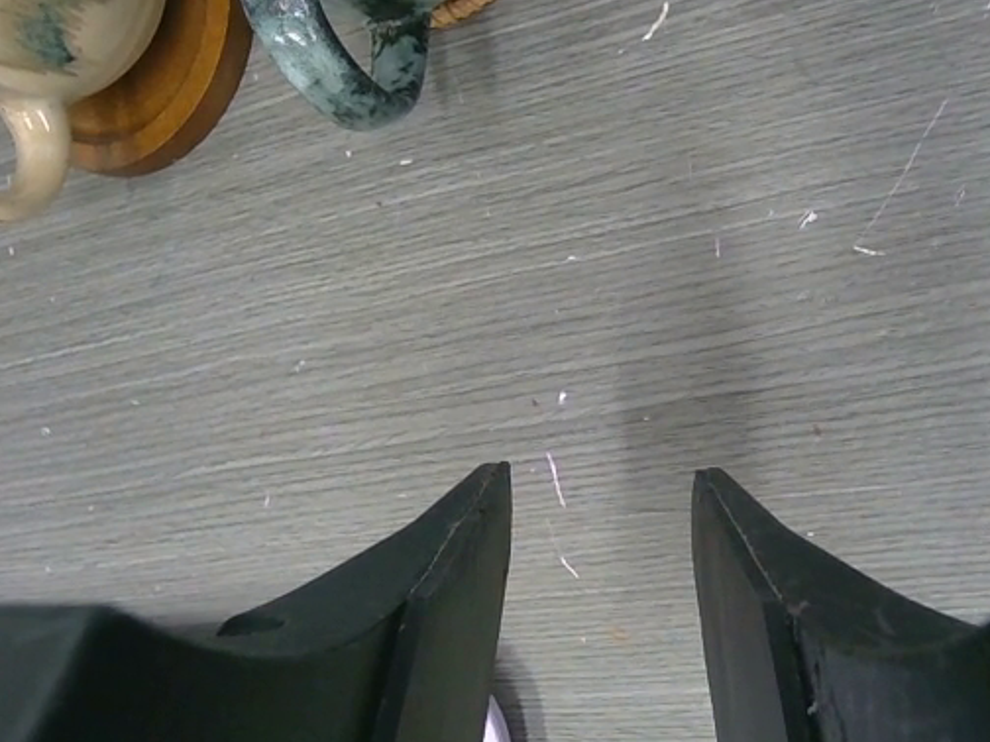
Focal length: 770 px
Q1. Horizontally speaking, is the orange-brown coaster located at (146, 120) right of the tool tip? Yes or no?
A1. No

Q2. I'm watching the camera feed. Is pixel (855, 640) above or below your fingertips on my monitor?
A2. Below

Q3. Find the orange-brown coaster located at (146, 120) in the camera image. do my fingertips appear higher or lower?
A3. Lower

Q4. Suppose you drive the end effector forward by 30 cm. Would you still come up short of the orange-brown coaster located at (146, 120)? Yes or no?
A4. No

